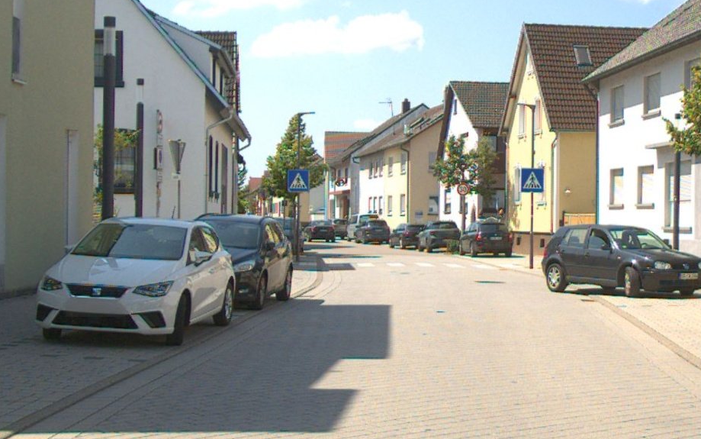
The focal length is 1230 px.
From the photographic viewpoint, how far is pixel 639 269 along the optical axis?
24717mm

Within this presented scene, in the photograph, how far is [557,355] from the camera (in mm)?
14299

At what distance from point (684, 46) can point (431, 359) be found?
26.4 metres

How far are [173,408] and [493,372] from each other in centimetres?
364

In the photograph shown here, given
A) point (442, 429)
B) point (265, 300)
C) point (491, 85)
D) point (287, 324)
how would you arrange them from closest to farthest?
point (442, 429) → point (287, 324) → point (265, 300) → point (491, 85)

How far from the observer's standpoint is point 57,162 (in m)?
23.3

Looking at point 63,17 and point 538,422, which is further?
point 63,17

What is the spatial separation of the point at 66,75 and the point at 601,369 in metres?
13.9

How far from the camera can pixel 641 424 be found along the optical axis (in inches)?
369

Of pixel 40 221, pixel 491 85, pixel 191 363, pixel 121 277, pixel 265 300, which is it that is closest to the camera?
pixel 191 363

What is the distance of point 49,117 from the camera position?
22.8 meters

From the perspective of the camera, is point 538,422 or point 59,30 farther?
point 59,30

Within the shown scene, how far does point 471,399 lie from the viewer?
10562mm

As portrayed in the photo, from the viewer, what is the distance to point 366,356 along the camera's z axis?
14.0 m

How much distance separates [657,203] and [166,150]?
15.8 meters

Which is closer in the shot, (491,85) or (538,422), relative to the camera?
(538,422)

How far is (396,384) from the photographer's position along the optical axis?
1145 cm

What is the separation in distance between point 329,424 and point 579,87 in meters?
45.5

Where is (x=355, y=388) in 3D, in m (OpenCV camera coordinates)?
(0.05, 1.45, 11.11)

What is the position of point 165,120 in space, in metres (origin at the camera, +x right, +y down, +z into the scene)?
(-5.49, -2.81, 37.49)

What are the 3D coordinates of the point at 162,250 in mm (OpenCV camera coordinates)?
(-2653, 415, 17790)

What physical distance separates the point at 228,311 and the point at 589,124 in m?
36.2

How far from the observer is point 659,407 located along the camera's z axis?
10.3 meters
